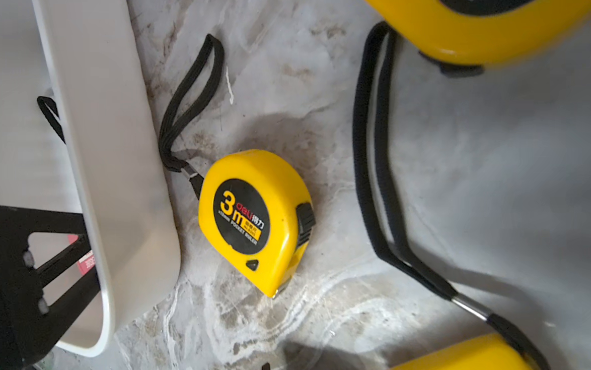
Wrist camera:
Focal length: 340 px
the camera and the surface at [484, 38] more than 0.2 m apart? No
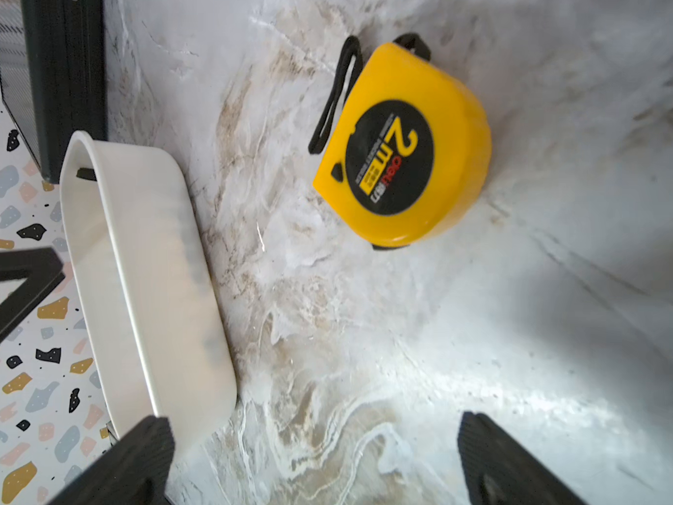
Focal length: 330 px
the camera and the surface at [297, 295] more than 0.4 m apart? No
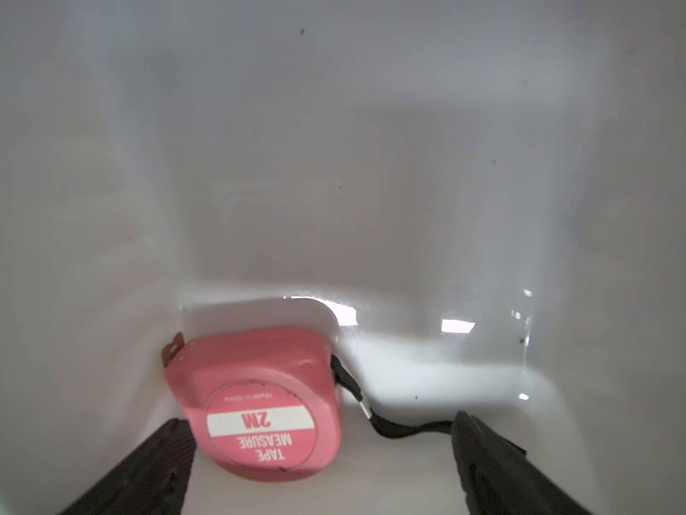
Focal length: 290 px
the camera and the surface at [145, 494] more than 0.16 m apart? No
